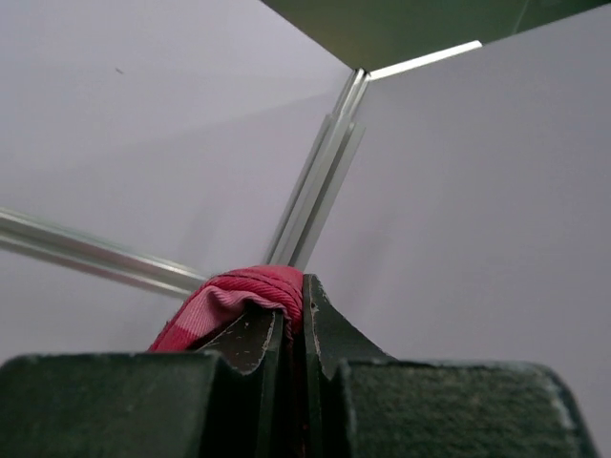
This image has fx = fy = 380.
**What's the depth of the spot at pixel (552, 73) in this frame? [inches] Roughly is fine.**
Around 16 inches.

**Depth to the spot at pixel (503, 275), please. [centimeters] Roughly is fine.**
Around 35 centimeters.

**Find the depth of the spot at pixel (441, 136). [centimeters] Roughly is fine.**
Around 51 centimeters.

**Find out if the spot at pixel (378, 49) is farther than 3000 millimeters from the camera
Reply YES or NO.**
NO.

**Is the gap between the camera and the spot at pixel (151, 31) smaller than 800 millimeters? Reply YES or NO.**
YES.

